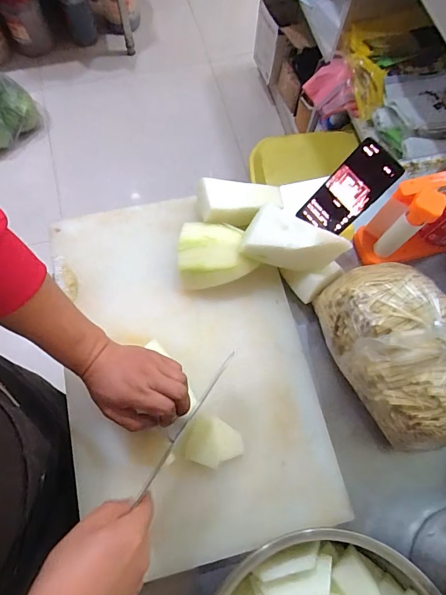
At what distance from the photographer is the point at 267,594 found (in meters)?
0.422

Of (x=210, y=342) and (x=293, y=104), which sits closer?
(x=210, y=342)

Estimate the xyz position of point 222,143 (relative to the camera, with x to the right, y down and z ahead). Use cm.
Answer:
(-0.1, -72.9, 180.1)

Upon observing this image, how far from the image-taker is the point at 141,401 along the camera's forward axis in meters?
0.437

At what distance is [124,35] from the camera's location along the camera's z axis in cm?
174.5

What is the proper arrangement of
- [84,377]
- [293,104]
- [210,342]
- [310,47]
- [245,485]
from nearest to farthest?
[84,377] < [245,485] < [210,342] < [310,47] < [293,104]

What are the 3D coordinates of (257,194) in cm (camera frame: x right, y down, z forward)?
(5.5, -16.4, 60.4)

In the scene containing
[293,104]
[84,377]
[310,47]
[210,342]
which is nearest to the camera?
[84,377]

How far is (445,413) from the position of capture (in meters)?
0.453

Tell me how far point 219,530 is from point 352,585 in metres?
0.163

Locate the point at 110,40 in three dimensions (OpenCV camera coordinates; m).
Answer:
(-0.509, -1.159, 1.716)

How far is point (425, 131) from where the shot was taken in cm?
92.7

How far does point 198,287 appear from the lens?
58.5 cm

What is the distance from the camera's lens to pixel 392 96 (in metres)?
0.988

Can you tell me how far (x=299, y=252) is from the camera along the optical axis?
1.795 feet

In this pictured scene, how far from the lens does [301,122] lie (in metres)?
1.588

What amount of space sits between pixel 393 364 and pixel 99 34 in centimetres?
196.3

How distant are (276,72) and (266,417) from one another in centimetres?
154.5

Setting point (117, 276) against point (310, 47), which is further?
point (310, 47)

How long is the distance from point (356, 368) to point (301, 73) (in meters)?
1.392

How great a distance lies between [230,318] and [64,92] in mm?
1635

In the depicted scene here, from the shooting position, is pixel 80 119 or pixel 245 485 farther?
pixel 80 119

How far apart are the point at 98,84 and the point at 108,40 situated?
21.5cm
